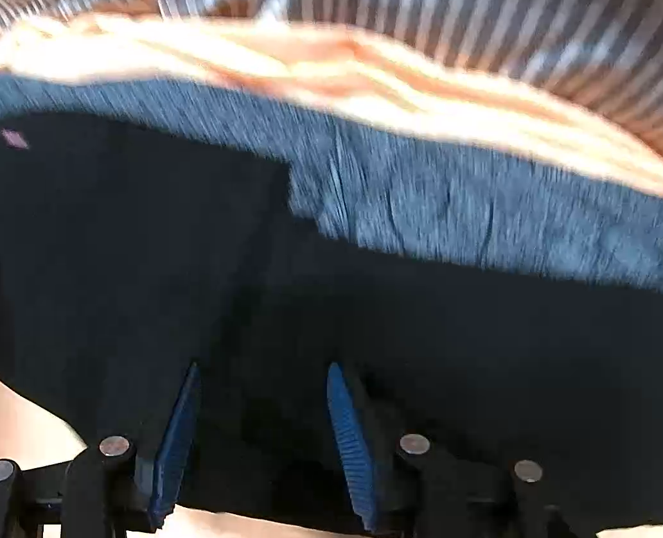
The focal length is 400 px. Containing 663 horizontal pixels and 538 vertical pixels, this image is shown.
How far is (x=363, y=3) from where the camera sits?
18.2 cm

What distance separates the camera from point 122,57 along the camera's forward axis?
0.219 m

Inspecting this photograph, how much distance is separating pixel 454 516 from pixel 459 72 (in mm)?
221

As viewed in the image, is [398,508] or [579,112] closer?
[398,508]

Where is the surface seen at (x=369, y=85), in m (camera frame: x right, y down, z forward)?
(0.025, -0.107, 0.214)

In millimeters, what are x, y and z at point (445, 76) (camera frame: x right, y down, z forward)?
(71, -110, 205)

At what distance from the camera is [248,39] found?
0.205 meters

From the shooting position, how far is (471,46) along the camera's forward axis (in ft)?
0.610

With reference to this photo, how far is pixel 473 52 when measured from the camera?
189 millimetres

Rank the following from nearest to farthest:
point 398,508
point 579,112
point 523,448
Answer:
point 398,508, point 523,448, point 579,112

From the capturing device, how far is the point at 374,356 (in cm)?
14.3

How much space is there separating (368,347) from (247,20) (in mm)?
195

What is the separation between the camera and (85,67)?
0.727 ft

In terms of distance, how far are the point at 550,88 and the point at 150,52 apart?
25.4 cm

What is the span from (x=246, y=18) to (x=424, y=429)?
23.2 cm

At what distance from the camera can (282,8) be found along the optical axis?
189mm

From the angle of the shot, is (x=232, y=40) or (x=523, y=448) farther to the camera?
(x=232, y=40)

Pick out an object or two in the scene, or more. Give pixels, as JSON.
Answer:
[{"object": "blue-grey patterned strip", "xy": [496, 210]}, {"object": "black pants", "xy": [116, 268]}, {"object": "small red tag", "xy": [14, 138]}]
